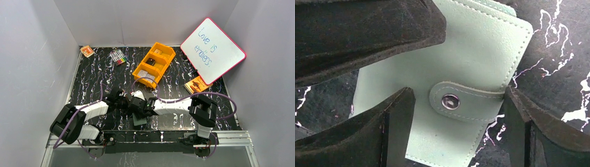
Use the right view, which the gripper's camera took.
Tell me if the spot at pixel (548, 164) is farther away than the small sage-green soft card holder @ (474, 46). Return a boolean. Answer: false
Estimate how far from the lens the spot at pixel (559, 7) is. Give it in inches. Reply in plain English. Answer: The camera is separated from the spot at pixel (559, 7) by 5.3 inches.
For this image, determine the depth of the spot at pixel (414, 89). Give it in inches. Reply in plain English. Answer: The image puts the spot at pixel (414, 89) at a depth of 6.1 inches.
